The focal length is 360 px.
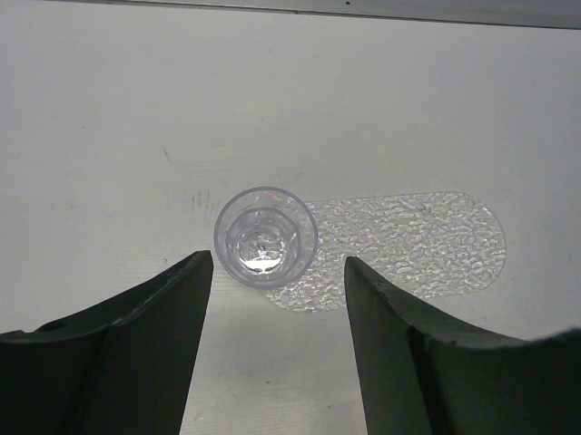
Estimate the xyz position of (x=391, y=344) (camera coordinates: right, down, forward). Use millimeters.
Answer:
(23, 28, 79)

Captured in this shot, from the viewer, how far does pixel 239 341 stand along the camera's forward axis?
354 millimetres

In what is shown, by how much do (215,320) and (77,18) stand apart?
0.38 meters

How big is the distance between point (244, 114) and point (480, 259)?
1.038ft

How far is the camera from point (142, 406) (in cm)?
8.3

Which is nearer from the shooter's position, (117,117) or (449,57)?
(117,117)

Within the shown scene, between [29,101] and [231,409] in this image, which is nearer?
[231,409]

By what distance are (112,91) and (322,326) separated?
34.4 cm

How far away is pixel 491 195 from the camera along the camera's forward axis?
425mm

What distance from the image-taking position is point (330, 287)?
0.38m

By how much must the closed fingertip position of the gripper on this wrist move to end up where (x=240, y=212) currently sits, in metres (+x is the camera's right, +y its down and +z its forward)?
(-0.046, -0.027, 0.227)

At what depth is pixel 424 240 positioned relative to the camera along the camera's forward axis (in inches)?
15.79

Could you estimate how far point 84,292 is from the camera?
0.35m

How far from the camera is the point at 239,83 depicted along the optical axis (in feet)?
1.36

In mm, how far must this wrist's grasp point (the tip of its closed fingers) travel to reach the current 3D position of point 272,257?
226

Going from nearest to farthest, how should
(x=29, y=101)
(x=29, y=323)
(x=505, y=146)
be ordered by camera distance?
(x=29, y=323) → (x=29, y=101) → (x=505, y=146)

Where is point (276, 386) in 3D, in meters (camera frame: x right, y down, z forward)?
(-0.012, 0.162, 0.349)

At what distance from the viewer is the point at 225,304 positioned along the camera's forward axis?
0.36 metres

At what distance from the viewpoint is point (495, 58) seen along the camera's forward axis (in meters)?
0.47

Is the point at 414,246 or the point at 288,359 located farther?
the point at 414,246

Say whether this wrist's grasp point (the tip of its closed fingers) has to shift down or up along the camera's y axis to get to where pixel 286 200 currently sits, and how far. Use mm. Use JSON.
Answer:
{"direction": "up", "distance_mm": 40}

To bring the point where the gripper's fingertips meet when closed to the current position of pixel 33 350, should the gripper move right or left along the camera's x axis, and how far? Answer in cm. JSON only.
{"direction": "left", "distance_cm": 3.0}

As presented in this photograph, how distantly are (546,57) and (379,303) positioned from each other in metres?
0.57

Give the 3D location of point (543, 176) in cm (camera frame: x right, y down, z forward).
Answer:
(31.7, -5.7, 44.0)

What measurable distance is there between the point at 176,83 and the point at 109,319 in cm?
38.2

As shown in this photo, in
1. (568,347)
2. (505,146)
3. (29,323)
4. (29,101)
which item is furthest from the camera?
(505,146)

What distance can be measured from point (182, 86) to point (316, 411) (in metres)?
0.38
